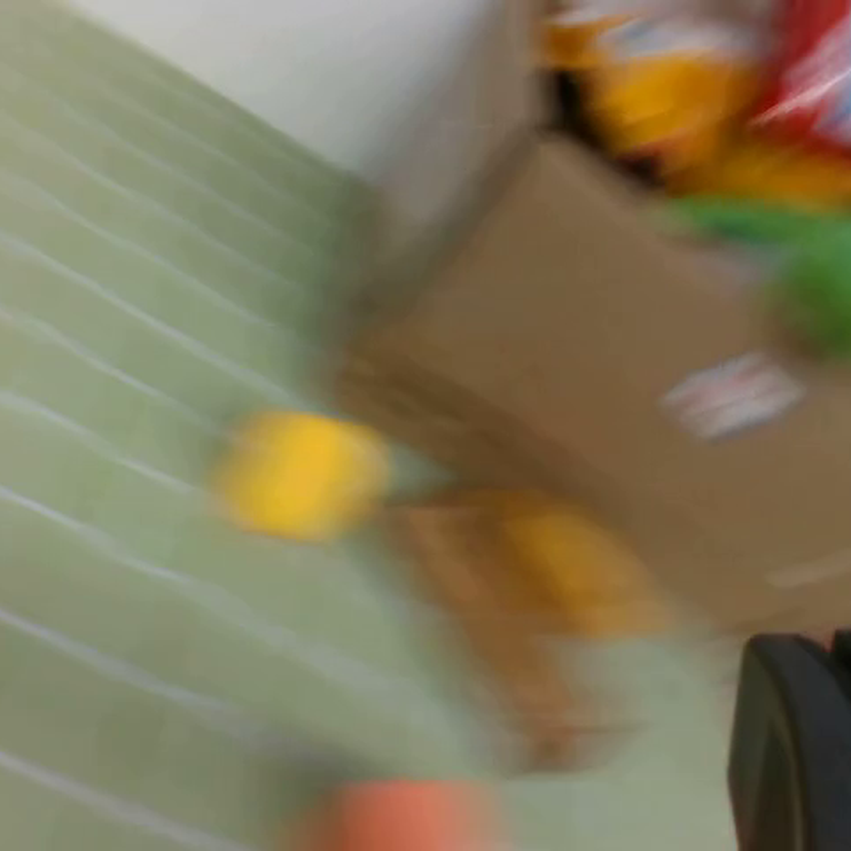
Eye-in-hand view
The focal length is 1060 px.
The yellow snack located at (305, 474) measures 46 millimetres across.
The distance from the camera to the yellow snack located at (305, 474) is 378 millimetres.
